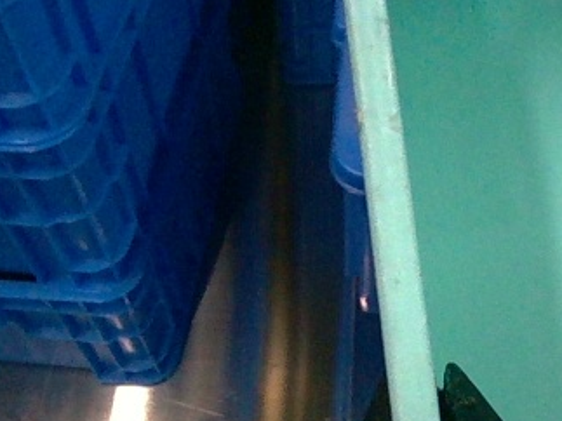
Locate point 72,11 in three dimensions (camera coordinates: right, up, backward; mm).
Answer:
(-117, 113, -420)

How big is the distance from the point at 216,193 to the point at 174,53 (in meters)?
0.189

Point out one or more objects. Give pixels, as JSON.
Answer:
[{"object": "steel shelf", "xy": [237, 395]}]

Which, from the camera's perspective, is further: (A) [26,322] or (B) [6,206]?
(A) [26,322]

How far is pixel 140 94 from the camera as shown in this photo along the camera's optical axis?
1.743 ft

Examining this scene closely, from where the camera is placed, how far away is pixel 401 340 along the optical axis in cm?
7.7

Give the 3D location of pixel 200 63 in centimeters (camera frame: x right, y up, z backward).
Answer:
(-7.1, 13.4, -66.2)

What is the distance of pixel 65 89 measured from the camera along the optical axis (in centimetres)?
42.1

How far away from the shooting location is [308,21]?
2.605 ft

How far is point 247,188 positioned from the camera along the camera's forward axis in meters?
0.775

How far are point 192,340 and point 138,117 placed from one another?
0.254 meters

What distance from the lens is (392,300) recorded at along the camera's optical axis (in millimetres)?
78

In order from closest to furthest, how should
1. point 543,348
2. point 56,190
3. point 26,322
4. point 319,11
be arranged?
1. point 543,348
2. point 56,190
3. point 26,322
4. point 319,11

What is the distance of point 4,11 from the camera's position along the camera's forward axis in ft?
1.180

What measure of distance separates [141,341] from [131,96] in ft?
0.699

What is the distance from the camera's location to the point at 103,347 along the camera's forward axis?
2.011 feet

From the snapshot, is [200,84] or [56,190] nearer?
[56,190]

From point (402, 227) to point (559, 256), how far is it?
0.318ft
